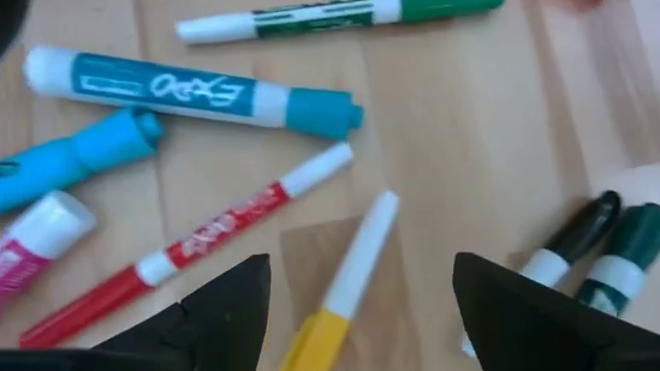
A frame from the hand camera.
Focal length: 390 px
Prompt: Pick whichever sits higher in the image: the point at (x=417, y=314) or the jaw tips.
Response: The jaw tips

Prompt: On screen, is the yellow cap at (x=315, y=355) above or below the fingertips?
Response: Below

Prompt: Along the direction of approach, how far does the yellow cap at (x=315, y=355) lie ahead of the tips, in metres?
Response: 0.015 metres

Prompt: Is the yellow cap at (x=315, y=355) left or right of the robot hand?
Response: Left

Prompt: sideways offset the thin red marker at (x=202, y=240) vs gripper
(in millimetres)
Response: 57 millimetres left

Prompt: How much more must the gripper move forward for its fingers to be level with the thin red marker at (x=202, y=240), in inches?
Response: 1.3 inches

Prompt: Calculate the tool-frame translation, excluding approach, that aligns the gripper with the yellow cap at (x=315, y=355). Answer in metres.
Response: 0.016 metres left, 0.042 metres down

